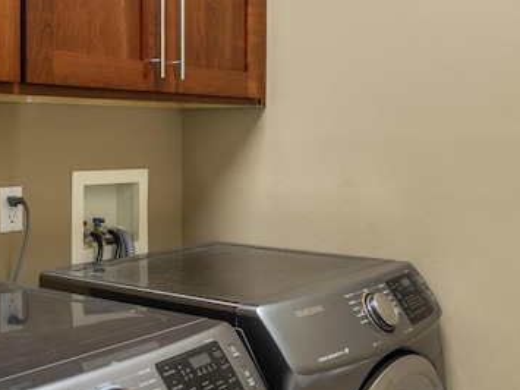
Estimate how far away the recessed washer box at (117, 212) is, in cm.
225.2
